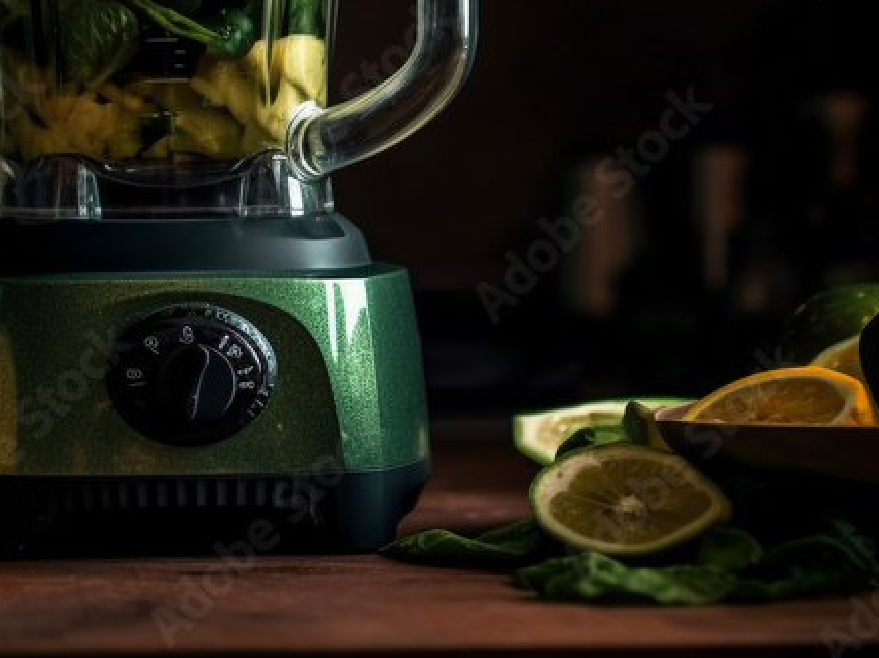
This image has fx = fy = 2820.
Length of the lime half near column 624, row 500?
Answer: approx. 7.5 cm
